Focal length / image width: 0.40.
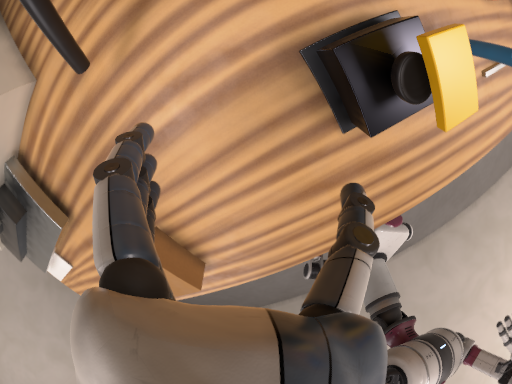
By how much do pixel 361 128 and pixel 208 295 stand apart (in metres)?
2.422

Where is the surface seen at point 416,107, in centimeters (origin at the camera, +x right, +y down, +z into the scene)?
(20.9, -11.0, 18.9)

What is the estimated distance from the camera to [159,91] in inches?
9.45

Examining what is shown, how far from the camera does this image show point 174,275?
0.375 meters

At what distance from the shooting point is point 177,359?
0.071 ft

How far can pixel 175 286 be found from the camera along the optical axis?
406mm

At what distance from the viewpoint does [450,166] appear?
1.026ft

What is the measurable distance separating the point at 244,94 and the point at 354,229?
22.8 cm

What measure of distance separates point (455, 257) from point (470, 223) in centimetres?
46.6

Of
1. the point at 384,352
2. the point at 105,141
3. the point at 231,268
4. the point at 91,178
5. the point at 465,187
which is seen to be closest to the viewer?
the point at 384,352

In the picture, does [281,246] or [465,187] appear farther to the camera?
[465,187]

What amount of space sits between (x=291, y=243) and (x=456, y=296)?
2.076 m

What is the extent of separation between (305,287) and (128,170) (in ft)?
7.651

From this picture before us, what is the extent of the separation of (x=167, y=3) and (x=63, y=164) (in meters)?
0.379

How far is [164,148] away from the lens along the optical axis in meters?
0.294

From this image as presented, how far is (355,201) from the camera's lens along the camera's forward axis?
4.50 inches

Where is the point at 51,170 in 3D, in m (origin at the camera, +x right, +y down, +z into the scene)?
(-0.483, -0.051, 0.301)

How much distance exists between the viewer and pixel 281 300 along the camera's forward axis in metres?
2.245

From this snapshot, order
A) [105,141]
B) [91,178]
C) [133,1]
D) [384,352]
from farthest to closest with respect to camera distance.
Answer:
1. [91,178]
2. [105,141]
3. [133,1]
4. [384,352]

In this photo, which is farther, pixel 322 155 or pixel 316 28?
pixel 322 155

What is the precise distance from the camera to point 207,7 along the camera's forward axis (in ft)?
0.573

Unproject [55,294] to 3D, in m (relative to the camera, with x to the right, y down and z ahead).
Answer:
(-2.296, 1.174, 1.273)

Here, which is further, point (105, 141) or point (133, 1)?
point (105, 141)
